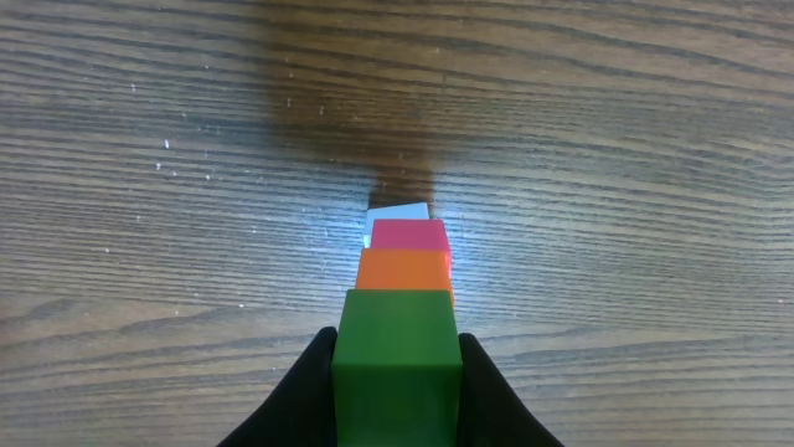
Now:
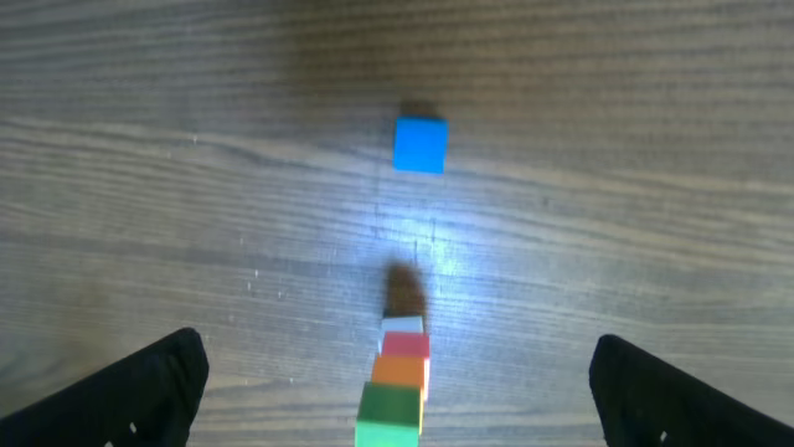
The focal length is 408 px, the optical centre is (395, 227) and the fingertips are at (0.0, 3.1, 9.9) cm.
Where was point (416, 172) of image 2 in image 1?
out of view
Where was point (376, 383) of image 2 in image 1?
[363, 288]
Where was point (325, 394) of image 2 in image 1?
[292, 322]
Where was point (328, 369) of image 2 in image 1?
[292, 288]
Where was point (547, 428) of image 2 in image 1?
[594, 352]
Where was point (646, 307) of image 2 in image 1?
[755, 173]
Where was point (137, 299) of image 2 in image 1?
out of view
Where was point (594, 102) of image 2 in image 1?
out of view
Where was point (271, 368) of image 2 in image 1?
[209, 290]
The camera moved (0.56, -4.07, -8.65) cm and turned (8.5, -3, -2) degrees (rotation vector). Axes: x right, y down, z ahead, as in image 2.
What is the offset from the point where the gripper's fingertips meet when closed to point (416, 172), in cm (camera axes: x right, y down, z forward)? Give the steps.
Match in image 1: out of view, so can't triangulate
Estimated depth ≈ 23.5 cm
Right of the camera = (x − centre x) × depth ÷ focal length = (416 − 395) × 23.5 ÷ 408 = 1.2 cm
Down from the camera = (y − centre y) × depth ÷ focal length = (172 − 227) × 23.5 ÷ 408 = -3.2 cm
From the fingertips = (right, down, depth) − fingertips = (1.2, -3.2, 23.5) − (0.0, 3.1, 9.9) = (1.2, -6.3, 13.6) cm
If I closed now, would that point be between the fingertips? no
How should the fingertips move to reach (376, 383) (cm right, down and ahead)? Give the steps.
Match in image 1: (363, 288)
Lens distortion: small
Corrected for the turn = (363, 288) rotated by (-8.5, 3, 2) degrees = (380, 351)
Parallax in y = 351 − 383 = -32 px
Pixels from centre = 351 − 227 = 124 px
Depth = (focal length × move down − pixels from centre × move ahead) ÷ parallax = (408 × (-4.07) − 124 × (-8.65)) ÷ (-32) = (-1660.56 − (-1072.6)) ÷ (-32) = -587.96 ÷ (-32) = 18.4 cm
Right of the camera = (x − centre x) × depth ÷ focal length = (376 − 395) × 18.4 ÷ 408 = -0.9 cm
Down from the camera = (y − centre y) × depth ÷ focal length = (383 − 227) × 18.4 ÷ 408 = 7.0 cm
From the fingertips = (right, down, depth) − fingertips = (-0.9, 7.0, 18.4) − (0.0, 3.1, 9.9) = (-0.9, 3.9, 8.5) cm
If I closed now, would that point be between the fingertips? no
